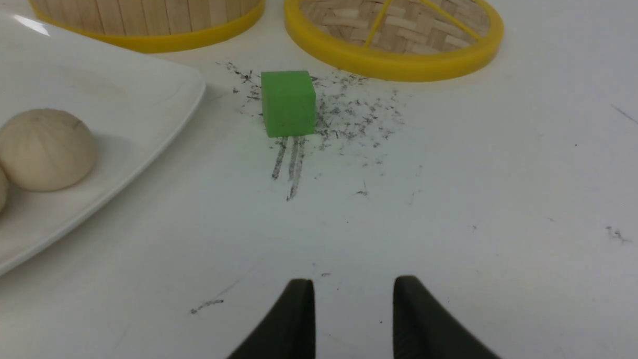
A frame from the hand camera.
Q: Order the plate located at (x=120, y=97) and the surface at (x=625, y=229) by distance to the camera: which is closest?
A: The surface at (x=625, y=229).
Q: For this image, determine the depth of the surface at (x=361, y=192).
A: Around 30.9 centimeters.
Q: What depth does the camera see the cube located at (x=288, y=102) at?
A: Around 33.2 centimeters.
Q: Give me the depth of the cream bun located at (x=45, y=148).
A: Around 26.6 centimeters.
Q: Can you tell how far the surface at (x=308, y=97) is from the camera?
A: Around 33.3 centimeters.
Q: What is the depth value of the surface at (x=233, y=243)?
A: Around 27.2 centimeters.
Q: How far does the surface at (x=594, y=169) lie from the point of view of this shot?
A: Around 33.7 centimeters.
Q: In this image, which is closer: the surface at (x=535, y=86) or the surface at (x=278, y=178)?
A: The surface at (x=278, y=178).
